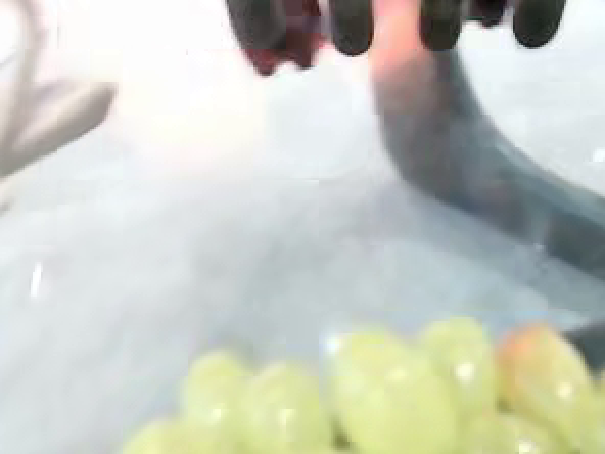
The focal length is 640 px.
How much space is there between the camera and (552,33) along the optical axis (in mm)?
218

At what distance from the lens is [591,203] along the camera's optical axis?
201 millimetres

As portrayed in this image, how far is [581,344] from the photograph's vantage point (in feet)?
0.513

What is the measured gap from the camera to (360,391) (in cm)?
11.8

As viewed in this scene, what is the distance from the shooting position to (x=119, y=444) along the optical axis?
0.652 ft

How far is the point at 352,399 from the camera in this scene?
0.387ft

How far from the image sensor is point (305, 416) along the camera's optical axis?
0.124 metres

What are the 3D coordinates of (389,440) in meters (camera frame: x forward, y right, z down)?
(0.111, 0.015, 0.036)

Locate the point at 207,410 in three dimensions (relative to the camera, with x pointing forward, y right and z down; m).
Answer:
(0.132, -0.018, 0.035)

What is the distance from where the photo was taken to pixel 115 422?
0.206 metres

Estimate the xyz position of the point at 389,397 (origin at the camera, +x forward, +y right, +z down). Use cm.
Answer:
(11.5, 1.6, 3.0)

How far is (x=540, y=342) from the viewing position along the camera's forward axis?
128 millimetres
